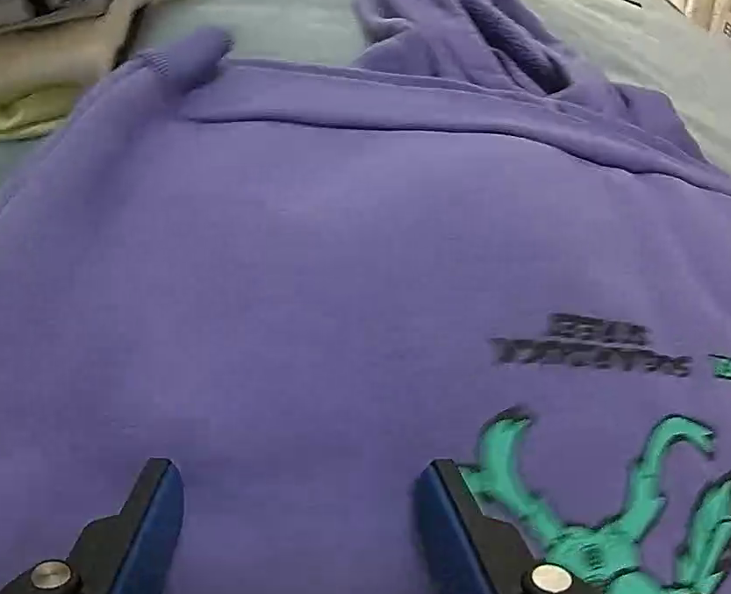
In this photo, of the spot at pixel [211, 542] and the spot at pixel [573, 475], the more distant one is the spot at pixel [573, 475].
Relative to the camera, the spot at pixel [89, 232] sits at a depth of 6.2 inches.
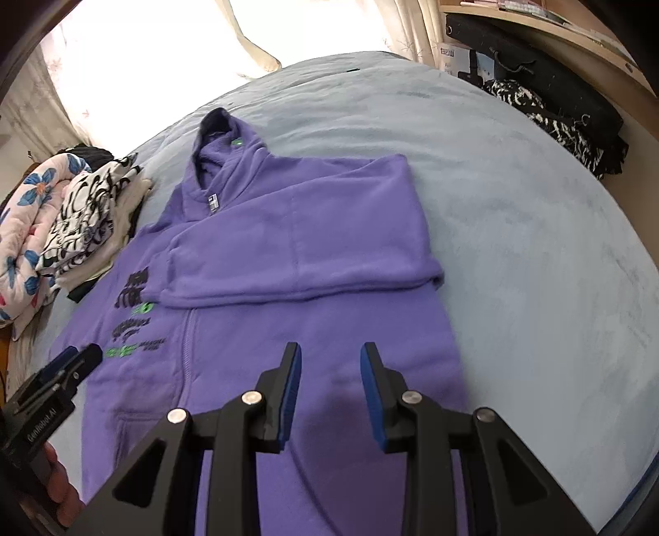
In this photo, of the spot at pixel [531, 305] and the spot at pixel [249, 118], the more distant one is the spot at pixel [249, 118].
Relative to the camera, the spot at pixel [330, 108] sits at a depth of 17.7 inches.
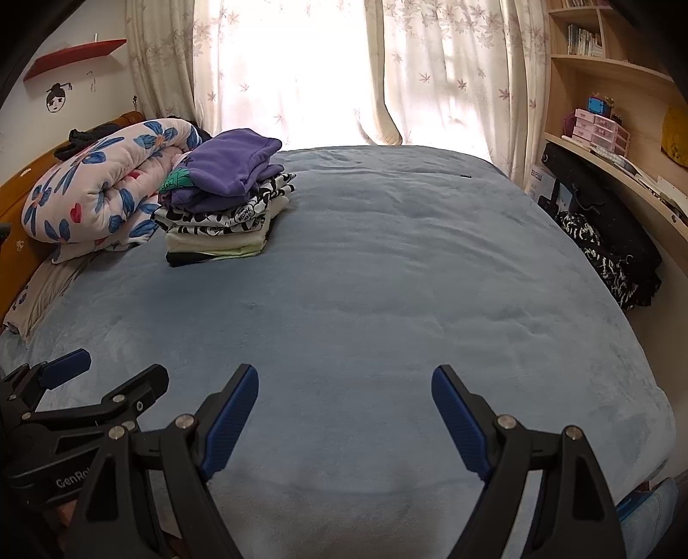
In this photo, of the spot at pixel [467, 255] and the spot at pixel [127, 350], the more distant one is the spot at pixel [467, 255].
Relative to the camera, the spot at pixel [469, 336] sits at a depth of 15.0 inches.
